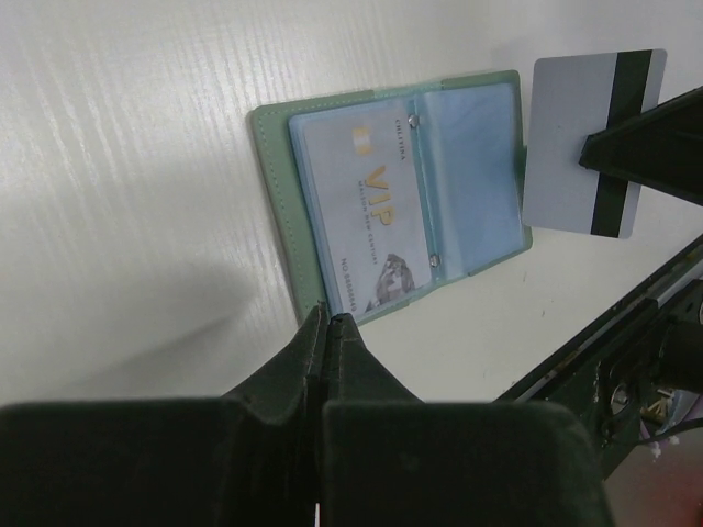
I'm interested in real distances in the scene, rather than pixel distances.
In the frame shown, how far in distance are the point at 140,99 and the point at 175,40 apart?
0.081 feet

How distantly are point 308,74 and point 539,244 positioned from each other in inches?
7.39

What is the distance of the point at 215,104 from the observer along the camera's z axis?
0.158 metres

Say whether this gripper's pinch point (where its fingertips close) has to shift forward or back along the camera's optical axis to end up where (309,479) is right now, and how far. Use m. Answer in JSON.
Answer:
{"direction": "back", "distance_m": 0.084}

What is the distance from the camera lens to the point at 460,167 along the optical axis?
0.219 meters

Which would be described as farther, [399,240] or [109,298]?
[399,240]

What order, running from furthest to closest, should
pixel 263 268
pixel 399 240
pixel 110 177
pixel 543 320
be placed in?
1. pixel 543 320
2. pixel 399 240
3. pixel 263 268
4. pixel 110 177

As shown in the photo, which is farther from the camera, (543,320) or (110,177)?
(543,320)

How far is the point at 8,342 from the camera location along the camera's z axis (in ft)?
0.435

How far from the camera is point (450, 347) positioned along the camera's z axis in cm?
24.6

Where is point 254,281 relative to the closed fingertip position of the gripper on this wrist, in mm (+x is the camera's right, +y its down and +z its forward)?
(-34, -14, 26)

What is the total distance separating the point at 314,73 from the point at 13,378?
6.06 inches

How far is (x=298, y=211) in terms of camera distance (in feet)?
0.580

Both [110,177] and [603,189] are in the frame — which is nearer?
[110,177]

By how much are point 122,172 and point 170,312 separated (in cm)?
5.2

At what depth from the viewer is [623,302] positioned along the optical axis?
0.362m

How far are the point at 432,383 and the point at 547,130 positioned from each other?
14.6cm

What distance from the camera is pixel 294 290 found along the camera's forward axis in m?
0.184

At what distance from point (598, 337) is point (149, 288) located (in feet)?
1.114

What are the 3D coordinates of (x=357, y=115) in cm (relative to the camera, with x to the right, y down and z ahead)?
(0.1, -6.5, 18.3)

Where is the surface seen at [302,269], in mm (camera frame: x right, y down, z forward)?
(-22, 0, 182)

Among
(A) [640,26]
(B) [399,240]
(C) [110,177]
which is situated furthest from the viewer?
(A) [640,26]

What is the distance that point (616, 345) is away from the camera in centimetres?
36.5

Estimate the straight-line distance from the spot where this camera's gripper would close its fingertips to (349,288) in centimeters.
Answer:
4.3

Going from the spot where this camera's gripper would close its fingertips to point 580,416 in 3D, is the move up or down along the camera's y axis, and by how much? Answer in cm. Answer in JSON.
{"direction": "down", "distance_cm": 10.1}

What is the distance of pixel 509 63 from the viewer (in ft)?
0.800

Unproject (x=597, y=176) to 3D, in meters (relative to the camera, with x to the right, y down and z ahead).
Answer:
(0.118, -0.045, 0.207)
